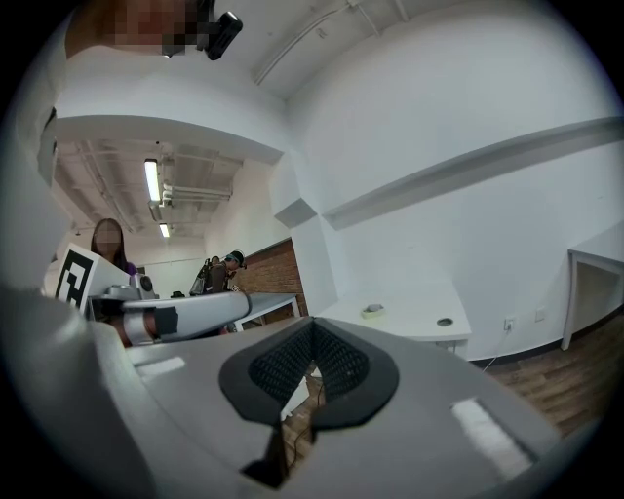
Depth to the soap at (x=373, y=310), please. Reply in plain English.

The soap at (x=373, y=310) sits about 0.69 m away.

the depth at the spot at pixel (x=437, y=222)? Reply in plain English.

It's roughly 0.76 m from the lens.

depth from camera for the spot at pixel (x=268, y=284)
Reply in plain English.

2.17 m or so.

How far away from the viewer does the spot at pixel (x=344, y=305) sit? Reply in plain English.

Looks like 0.94 m.

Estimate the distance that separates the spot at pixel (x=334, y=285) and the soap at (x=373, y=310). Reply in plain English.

The distance is about 0.45 m.

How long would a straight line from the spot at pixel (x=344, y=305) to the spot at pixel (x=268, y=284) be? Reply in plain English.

It's about 1.54 m.

